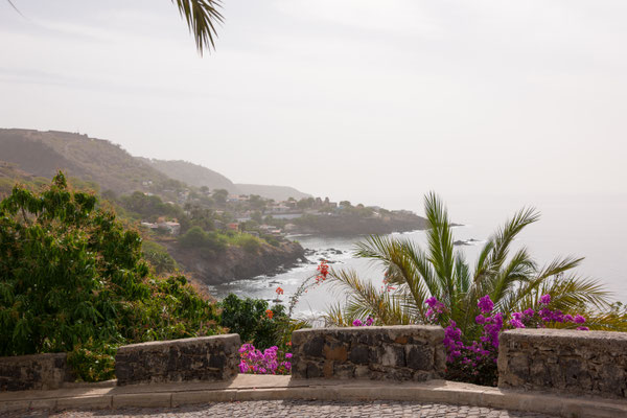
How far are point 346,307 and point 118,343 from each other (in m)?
2.89

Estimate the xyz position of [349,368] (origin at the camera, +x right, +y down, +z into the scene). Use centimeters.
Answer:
(31, 139, 453)

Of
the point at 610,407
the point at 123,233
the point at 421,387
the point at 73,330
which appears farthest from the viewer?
the point at 123,233

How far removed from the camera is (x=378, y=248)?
6.68 metres

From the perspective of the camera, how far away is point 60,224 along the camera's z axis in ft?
19.2

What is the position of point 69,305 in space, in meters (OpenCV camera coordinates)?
(-2.41, 0.95, 5.14)

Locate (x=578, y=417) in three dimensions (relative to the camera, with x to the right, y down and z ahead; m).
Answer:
(1.78, 1.40, 3.50)

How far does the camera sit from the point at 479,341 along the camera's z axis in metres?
5.34

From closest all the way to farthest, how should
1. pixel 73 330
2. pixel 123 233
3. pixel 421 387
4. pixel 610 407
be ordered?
1. pixel 610 407
2. pixel 421 387
3. pixel 73 330
4. pixel 123 233

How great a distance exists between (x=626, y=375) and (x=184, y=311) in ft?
16.1

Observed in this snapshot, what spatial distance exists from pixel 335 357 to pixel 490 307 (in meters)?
1.76

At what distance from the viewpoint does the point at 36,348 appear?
526 centimetres

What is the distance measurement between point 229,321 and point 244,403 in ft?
17.5

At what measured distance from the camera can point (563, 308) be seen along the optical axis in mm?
5941

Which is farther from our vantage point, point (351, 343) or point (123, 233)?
point (123, 233)

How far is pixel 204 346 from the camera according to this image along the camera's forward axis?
4758 mm

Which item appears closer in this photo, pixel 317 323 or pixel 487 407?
pixel 487 407

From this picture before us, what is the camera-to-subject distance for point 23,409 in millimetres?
4543

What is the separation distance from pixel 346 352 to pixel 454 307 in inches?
83.0

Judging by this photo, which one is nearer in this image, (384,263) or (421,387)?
(421,387)

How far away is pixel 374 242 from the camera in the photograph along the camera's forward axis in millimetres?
6707

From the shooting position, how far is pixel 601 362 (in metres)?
3.67

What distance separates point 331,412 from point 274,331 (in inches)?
233
